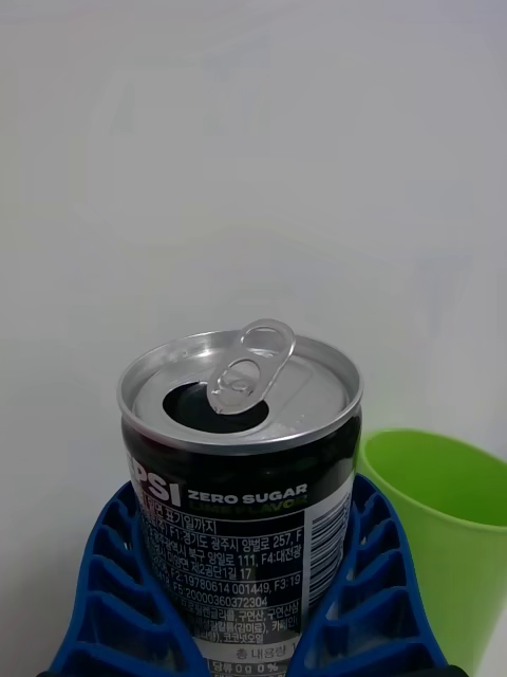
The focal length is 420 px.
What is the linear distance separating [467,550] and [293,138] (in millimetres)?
345

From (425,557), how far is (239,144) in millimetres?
352

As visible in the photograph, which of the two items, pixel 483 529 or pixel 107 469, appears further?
pixel 483 529

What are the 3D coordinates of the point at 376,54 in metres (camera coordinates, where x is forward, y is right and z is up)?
(0.299, 0.091, 0.208)

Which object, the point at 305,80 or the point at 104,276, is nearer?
the point at 104,276

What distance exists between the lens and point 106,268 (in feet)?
0.78

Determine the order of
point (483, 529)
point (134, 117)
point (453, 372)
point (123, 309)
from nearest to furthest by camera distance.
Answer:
point (134, 117) < point (123, 309) < point (483, 529) < point (453, 372)

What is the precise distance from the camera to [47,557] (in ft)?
0.90

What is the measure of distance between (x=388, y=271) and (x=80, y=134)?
0.909ft

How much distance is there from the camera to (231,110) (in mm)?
252

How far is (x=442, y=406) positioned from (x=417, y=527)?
223 millimetres

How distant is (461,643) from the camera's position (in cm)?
36.3

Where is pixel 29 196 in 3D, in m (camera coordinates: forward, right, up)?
(0.206, -0.111, 0.072)

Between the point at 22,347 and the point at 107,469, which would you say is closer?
the point at 22,347

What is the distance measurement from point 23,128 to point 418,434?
0.45m

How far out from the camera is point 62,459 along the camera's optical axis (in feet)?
0.85

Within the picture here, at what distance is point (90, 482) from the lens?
0.28m

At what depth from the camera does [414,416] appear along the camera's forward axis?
1.626 ft

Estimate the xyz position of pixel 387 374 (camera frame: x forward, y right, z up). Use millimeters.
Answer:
(435, 142, -36)

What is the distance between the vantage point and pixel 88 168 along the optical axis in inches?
8.54

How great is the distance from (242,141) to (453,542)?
1.123 feet

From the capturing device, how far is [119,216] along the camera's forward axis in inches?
9.19

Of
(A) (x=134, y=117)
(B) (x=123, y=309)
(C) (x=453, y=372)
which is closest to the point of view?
(A) (x=134, y=117)
